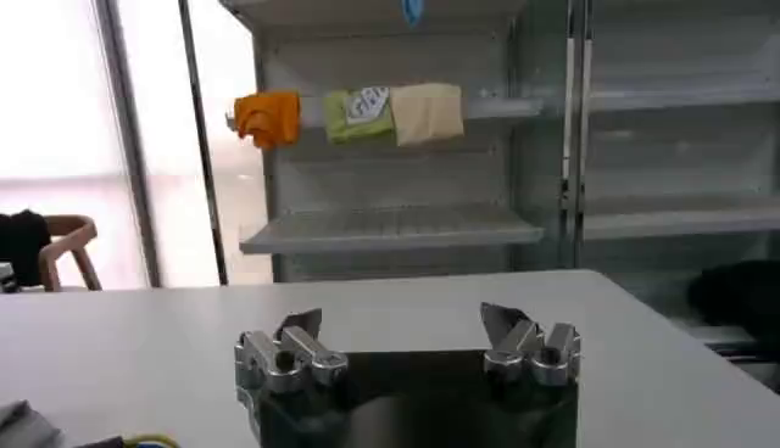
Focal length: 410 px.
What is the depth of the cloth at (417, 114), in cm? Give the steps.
Physical span ~ 18.6 cm
Endpoints: (394, 117), (460, 109)
Span in pixels = sqrt((460 - 394)**2 + (117 - 109)**2) = 66 px
Depth = focal length * physical span / span in pixels = 410 * 18.6 / 66 = 115.5 cm
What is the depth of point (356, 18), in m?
1.323
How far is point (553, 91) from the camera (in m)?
1.074
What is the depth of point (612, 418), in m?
0.325
